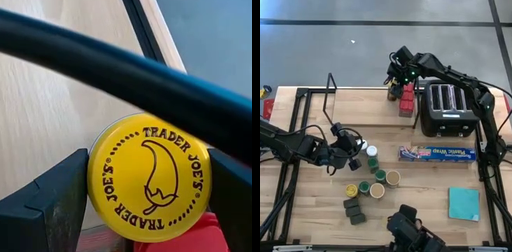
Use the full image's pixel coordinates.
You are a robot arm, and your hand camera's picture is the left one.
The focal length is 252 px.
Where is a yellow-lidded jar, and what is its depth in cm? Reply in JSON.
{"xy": [148, 175], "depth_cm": 8.7}
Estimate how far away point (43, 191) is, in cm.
6.7
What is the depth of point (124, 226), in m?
0.09
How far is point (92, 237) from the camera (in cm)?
17.9
